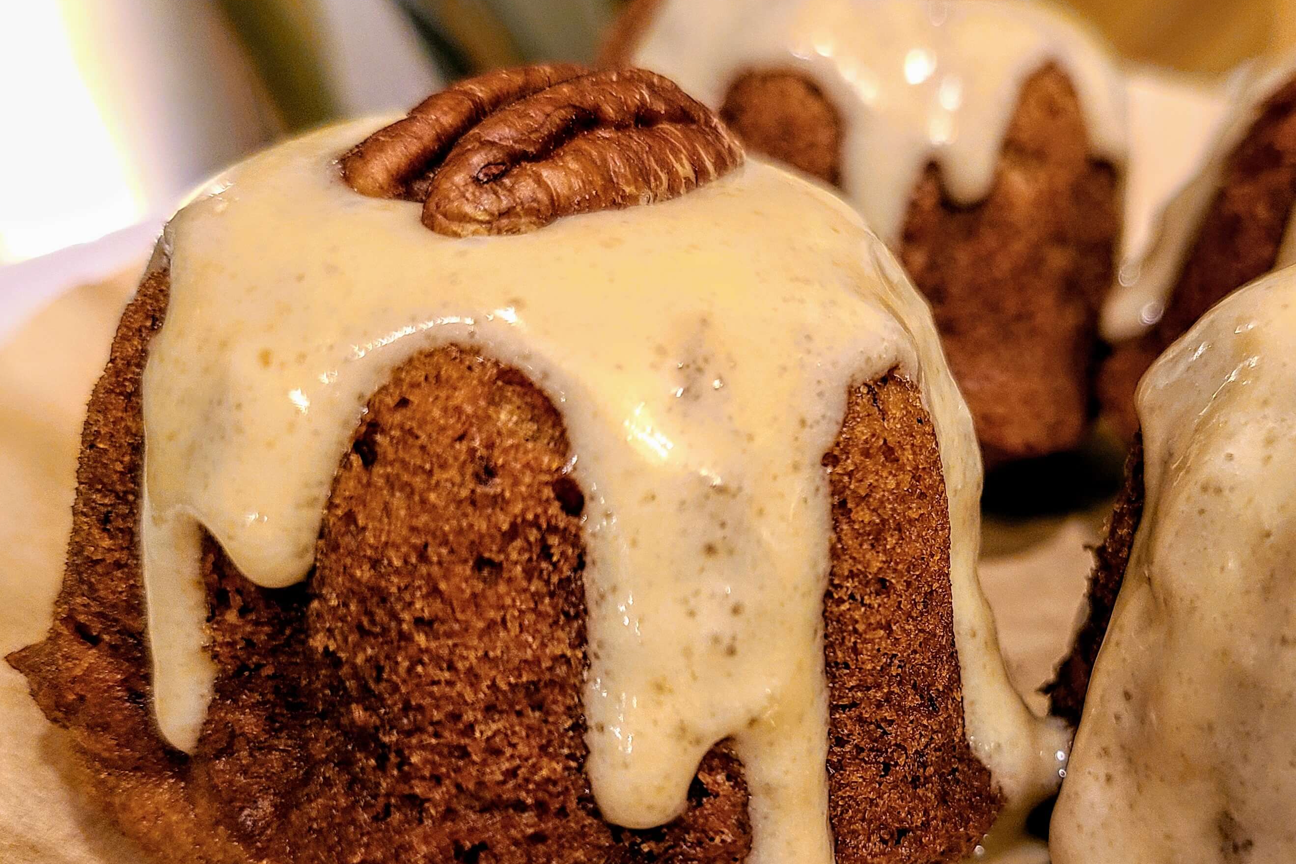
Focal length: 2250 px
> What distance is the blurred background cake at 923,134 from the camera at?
The photo places the blurred background cake at 923,134 at a depth of 21.6 cm.
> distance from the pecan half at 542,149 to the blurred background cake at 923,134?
The vector from the pecan half at 542,149 to the blurred background cake at 923,134 has a length of 7.1 cm.
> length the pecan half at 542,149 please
The physical length of the pecan half at 542,149 comes to roughly 2.7 cm.
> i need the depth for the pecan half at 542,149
The distance from the camera to the pecan half at 542,149 is 15.5 cm.
